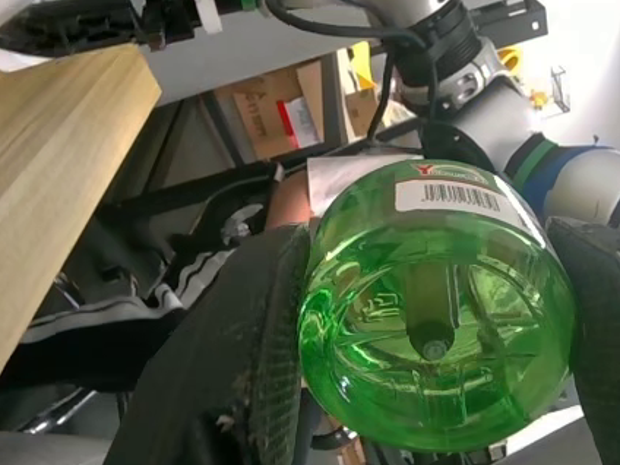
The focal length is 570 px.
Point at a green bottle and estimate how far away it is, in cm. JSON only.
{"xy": [436, 322], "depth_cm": 8.4}
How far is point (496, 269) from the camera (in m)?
0.081
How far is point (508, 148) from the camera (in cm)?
37.1
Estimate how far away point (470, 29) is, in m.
0.355
